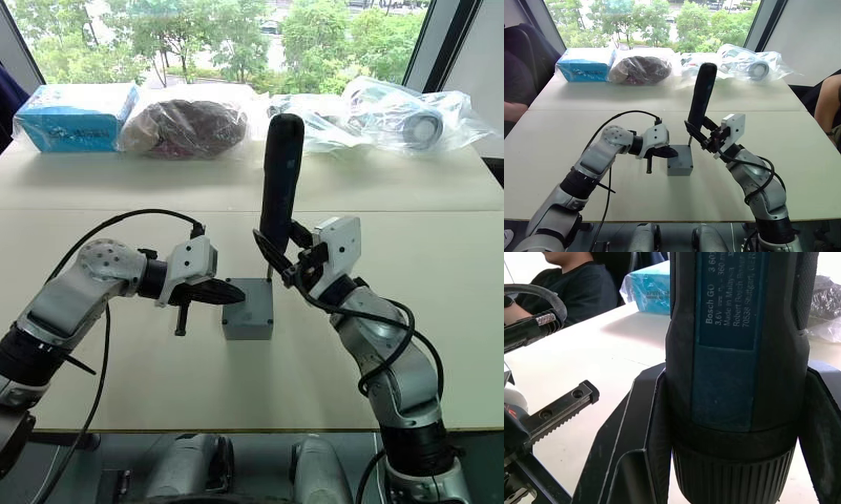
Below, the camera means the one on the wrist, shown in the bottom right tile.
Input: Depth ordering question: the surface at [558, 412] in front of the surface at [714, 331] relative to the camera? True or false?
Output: False
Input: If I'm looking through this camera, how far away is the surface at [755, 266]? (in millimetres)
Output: ~58 millimeters
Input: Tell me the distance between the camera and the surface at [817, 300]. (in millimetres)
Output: ~370 millimeters
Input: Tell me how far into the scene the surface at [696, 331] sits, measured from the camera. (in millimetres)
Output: ~66 millimeters
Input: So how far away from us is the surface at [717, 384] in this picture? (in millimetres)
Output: ~69 millimeters
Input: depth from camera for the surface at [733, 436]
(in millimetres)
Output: ~73 millimeters
